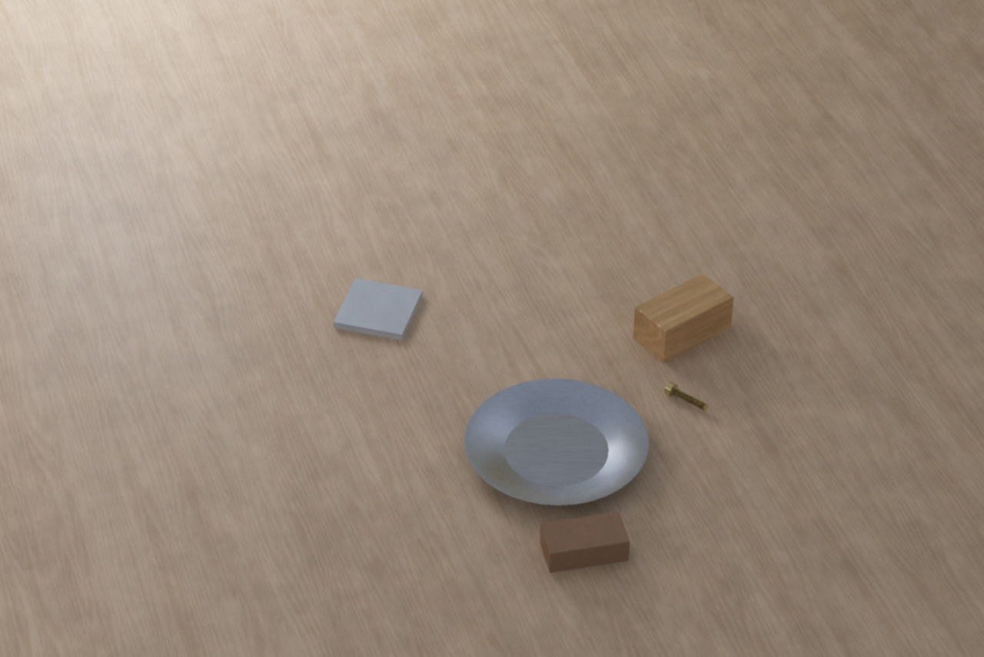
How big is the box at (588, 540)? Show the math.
Real size ≈ 8.7 cm
Edges: (542, 548), (626, 535)
Apparent size = √((626 - 542)² + (548 - 535)²) = 85 px
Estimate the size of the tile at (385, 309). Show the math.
Real size ≈ 8.3 cm
Edges: (342, 302), (413, 315)
Apparent size = √((413 - 342)² + (315 - 302)²) = 72 px
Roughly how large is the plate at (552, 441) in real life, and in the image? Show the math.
Real size ≈ 19.5 cm
Edges: (464, 441), (648, 441)
Apparent size = 648 - 464 = 184 px
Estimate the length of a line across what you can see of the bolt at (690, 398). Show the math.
Real size ≈ 5.2 cm
Edges: (665, 386), (707, 407)
Apparent size = √((707 - 665)² + (407 - 386)²) = 47 px
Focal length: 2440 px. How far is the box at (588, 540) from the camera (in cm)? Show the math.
Distance from the camera = focal length · real size / apparent size = 2440 · 8.7 / 85 = 249.7 cm
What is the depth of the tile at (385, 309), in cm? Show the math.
Distance from the camera = focal length · real size / apparent size = 2440 · 8.3 / 72 = 281.3 cm
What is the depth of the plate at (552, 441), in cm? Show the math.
Distance from the camera = focal length · real size / apparent size = 2440 · 19.5 / 184 = 258.6 cm
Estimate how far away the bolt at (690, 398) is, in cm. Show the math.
Distance from the camera = focal length · real size / apparent size = 2440 · 5.2 / 47 = 270.0 cm
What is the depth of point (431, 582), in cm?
245.5
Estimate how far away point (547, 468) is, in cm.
257.5
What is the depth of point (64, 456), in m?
2.594
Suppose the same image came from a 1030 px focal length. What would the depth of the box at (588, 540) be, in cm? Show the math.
Distance from the camera = focal length · real size / apparent size = 1030 · 8.7 / 85 = 105.4 cm
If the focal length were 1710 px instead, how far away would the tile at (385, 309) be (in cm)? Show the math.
Distance from the camera = focal length · real size / apparent size = 1710 · 8.3 / 72 = 197.1 cm
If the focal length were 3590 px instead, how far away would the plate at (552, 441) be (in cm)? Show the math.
Distance from the camera = focal length · real size / apparent size = 3590 · 19.5 / 184 = 380.5 cm
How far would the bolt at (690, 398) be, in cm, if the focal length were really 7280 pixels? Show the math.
Distance from the camera = focal length · real size / apparent size = 7280 · 5.2 / 47 = 805.4 cm
